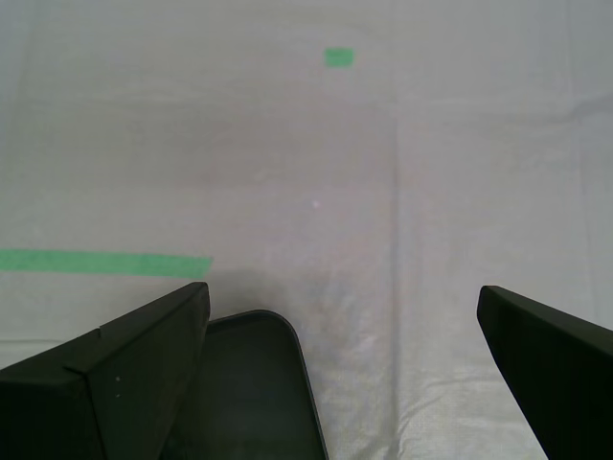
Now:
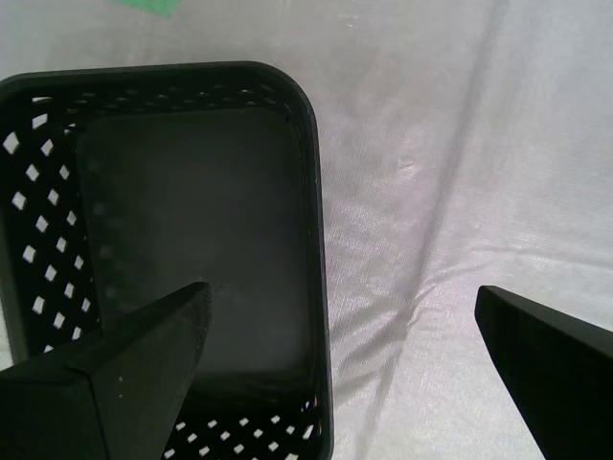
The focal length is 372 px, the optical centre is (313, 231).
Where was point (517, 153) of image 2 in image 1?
[436, 314]
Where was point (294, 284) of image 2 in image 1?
[308, 439]
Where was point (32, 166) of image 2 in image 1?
hidden
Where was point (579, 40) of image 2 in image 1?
[449, 239]
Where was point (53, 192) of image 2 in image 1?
hidden
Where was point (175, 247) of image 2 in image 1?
[220, 428]
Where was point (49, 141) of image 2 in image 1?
hidden
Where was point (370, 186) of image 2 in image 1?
[345, 356]
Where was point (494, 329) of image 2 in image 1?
on the gripper
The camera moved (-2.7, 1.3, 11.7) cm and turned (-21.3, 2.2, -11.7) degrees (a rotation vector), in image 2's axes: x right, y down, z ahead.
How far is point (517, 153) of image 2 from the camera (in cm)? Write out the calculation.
Same point in image 1: (436, 314)
Lens distortion: small
Without the rotation = (436, 314) rotated by (21.3, -2.2, 11.7) degrees = (413, 196)
Disparity in x = 413 - 517 = -104 px
Pixels from centre = 413 - 313 = 100 px
Depth = (focal length * move right - pixels from centre * move ahead) / disparity = (372 * (-2.7) - 100 * 11.7) / (-104) = (-1004.4 - 1170) / (-104) = -2174.4 / (-104) = 20.9 cm
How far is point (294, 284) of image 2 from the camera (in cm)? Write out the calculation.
Same point in image 1: (308, 439)
Lens distortion: small
Without the rotation = (308, 439) rotated by (21.3, -2.2, 11.7) degrees = (271, 278)
Disparity in x = 271 - 294 = -23 px
Pixels from centre = 271 - 313 = -42 px
Depth = (focal length * move right - pixels from centre * move ahead) / disparity = (372 * (-2.7) - (-42) * 11.7) / (-23) = (-1004.4 - (-491.4)) / (-23) = -513 / (-23) = 22.3 cm
